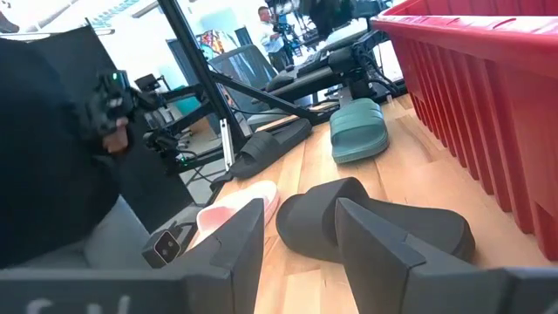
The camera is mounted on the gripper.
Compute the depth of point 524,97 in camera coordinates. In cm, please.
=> 17.4 cm.
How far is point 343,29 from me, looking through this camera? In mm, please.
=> 692 mm.
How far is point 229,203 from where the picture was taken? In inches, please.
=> 21.4 in.
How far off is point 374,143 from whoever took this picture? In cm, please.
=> 48.0 cm.
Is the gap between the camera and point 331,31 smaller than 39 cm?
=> No.
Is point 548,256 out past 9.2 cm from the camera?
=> Yes.
